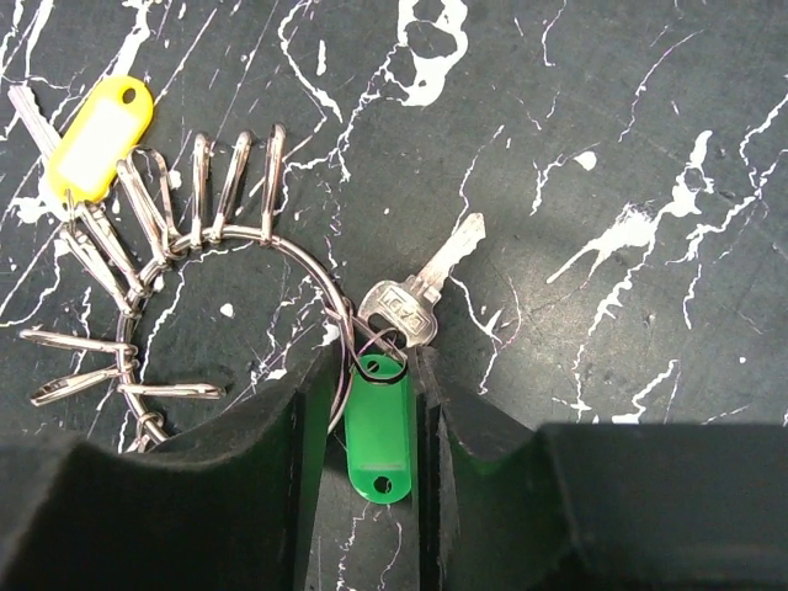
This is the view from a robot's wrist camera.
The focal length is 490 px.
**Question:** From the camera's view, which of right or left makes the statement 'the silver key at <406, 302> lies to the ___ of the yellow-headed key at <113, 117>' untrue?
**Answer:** Left.

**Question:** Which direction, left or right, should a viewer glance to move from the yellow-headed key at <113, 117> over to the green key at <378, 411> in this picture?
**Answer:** Right.

